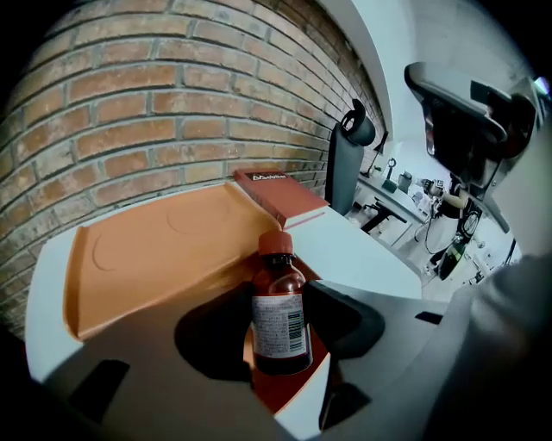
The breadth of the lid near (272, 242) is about 2 centimetres.
